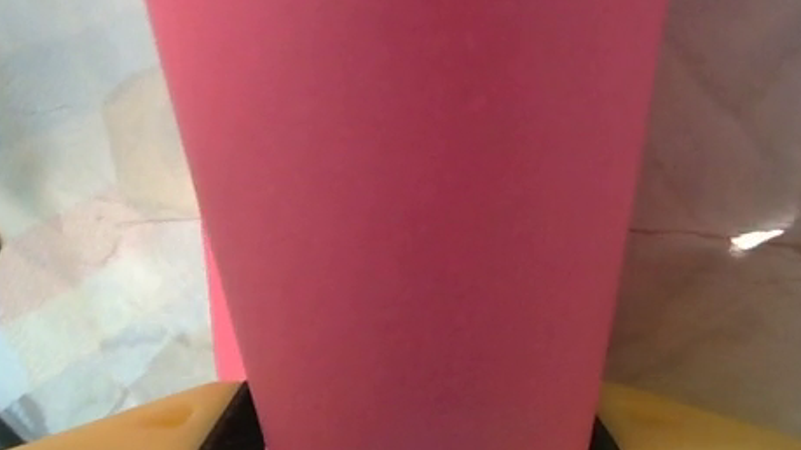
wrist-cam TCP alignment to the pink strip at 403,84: left 1 mm, up 55 mm
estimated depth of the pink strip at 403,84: 50 mm
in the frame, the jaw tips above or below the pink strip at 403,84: below
